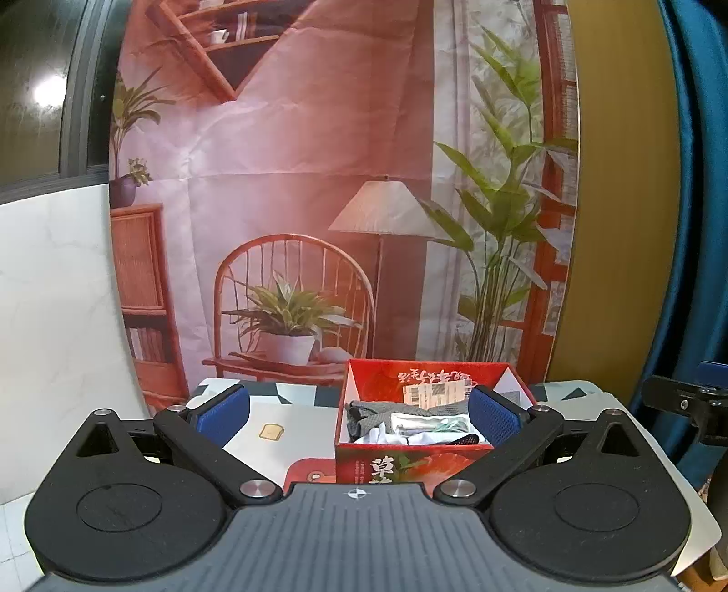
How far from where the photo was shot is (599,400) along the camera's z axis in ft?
2.124

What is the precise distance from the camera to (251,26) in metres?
0.580

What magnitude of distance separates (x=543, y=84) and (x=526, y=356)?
2.350 feet

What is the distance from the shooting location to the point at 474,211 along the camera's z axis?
2.402 feet

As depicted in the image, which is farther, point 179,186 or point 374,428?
point 179,186

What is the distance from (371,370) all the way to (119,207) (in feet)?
2.568

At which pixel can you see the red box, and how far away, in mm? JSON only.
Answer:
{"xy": [411, 460], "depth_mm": 393}

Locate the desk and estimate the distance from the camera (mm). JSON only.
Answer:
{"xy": [291, 431], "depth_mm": 594}

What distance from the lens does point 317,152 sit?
27.46 inches

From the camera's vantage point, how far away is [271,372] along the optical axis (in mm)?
886

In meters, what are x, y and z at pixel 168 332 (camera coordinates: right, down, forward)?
(-0.528, 0.069, 0.846)

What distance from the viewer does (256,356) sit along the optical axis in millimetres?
871

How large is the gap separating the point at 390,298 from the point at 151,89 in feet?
2.769

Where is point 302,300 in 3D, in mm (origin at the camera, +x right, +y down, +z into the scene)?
(-133, -17, 816)

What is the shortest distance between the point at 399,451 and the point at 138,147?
0.909m

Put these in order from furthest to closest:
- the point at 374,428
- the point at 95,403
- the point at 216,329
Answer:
the point at 95,403, the point at 216,329, the point at 374,428

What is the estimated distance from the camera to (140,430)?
0.270 ft

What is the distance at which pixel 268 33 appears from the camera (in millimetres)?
590

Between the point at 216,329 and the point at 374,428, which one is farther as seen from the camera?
the point at 216,329

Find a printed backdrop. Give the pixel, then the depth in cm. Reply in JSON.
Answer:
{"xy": [318, 182], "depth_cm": 72.1}
